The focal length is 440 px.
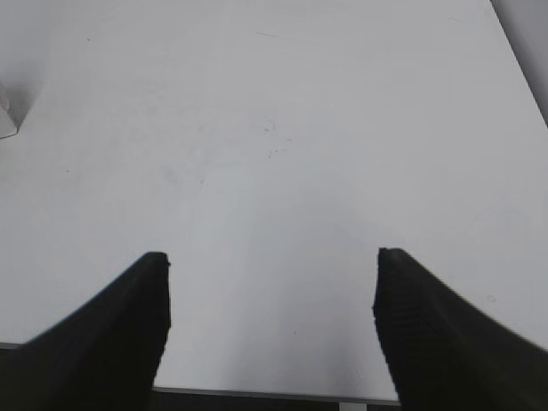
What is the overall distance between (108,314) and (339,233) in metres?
0.337

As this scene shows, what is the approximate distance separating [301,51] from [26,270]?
0.400 meters

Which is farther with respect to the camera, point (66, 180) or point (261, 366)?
point (66, 180)

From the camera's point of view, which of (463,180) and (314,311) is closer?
(314,311)

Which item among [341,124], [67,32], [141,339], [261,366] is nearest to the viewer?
[141,339]

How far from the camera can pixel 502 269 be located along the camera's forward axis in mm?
397

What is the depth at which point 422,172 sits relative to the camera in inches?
18.00

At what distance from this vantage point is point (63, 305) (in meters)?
0.361

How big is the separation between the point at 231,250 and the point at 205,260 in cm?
2.4

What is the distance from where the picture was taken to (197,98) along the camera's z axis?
0.506 meters

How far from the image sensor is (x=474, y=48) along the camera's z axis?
1.912ft

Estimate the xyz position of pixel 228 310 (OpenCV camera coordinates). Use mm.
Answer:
(-38, 87, 364)

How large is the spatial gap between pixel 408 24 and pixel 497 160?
253mm

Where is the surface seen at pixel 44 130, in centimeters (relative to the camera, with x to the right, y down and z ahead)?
(-24.3, -8.0, 46.7)

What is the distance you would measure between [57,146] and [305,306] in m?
0.302

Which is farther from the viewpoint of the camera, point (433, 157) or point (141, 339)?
point (433, 157)

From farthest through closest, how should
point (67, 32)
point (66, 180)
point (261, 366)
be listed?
point (67, 32), point (66, 180), point (261, 366)

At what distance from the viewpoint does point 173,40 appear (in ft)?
1.849

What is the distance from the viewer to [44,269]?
37.7 cm

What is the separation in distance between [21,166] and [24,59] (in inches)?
6.86

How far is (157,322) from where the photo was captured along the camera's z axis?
109 mm

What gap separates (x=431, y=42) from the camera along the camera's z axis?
586 millimetres

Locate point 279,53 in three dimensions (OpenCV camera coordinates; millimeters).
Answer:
(7, -196, 559)
